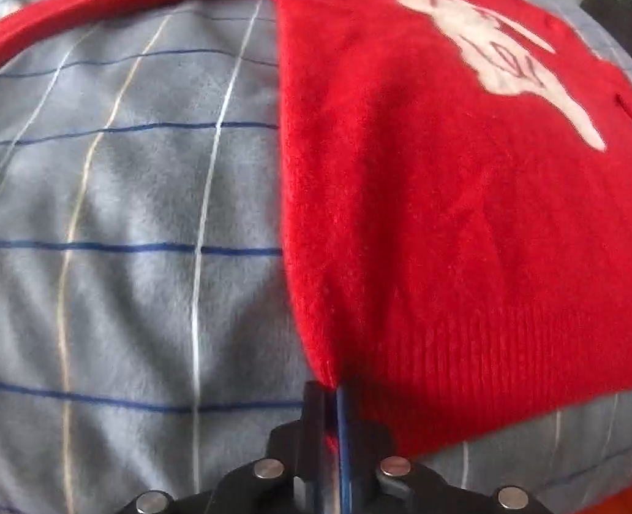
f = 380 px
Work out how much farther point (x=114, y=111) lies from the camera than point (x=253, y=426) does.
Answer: 2.9 cm
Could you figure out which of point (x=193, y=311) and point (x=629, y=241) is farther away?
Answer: point (x=629, y=241)
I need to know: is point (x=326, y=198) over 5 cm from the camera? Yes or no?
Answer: yes
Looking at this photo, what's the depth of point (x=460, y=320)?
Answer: 11.8 cm
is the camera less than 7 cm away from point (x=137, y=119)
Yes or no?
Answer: no
